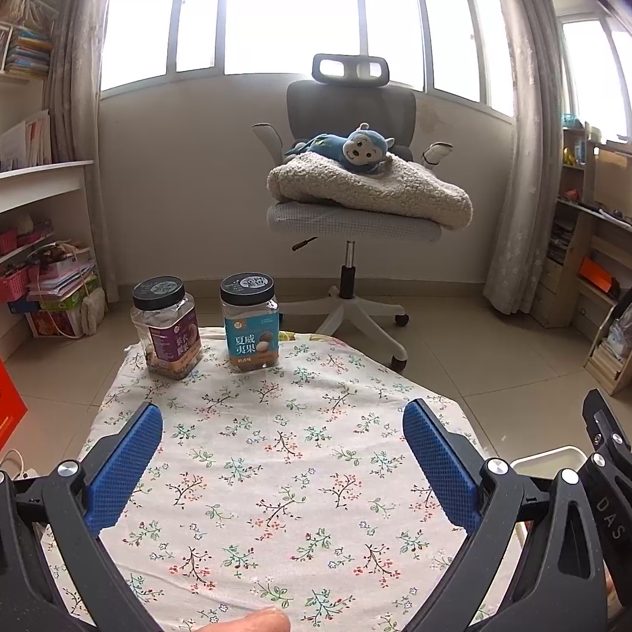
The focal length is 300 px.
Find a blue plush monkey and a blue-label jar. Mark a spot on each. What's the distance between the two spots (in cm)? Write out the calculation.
Blue plush monkey: pixel (360, 152), depth ≈ 66.9 cm
Blue-label jar: pixel (249, 306), depth ≈ 48.6 cm
Offset across the image ≈ 48.5 cm
Depth offset = 66.9 - 48.6 = 18.3 cm
Straight-line distance = √(offset across the image² + depth offset²) = √(48.5² + 18.3²) = 51.8 cm
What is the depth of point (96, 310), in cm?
115.4
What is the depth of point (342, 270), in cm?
102.0
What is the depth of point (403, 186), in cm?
64.3
